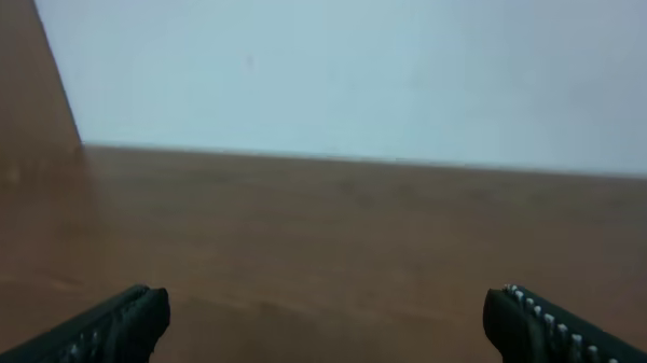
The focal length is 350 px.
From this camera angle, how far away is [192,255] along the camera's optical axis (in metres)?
0.380

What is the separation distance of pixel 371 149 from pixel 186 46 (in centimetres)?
35.5

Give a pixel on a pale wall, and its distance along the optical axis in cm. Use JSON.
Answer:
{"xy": [359, 63], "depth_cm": 55.7}

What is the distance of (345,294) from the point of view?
0.332 meters

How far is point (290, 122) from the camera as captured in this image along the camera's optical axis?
616mm

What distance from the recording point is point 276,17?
0.540m

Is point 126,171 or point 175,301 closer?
point 175,301

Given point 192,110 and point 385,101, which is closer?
point 385,101

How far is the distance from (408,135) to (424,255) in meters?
0.278

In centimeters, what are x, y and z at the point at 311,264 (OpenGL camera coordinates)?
(-1.3, -8.7, -36.9)

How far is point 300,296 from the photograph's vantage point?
32.9 cm

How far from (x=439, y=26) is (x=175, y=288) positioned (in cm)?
49.6

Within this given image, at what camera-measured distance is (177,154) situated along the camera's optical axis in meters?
0.613

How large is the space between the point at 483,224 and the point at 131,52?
607mm

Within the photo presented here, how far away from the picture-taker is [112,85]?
62.0 centimetres

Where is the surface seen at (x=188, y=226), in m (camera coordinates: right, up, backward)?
(-0.164, -0.055, -0.426)

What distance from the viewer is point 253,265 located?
367 millimetres

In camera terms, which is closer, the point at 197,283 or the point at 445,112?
the point at 197,283
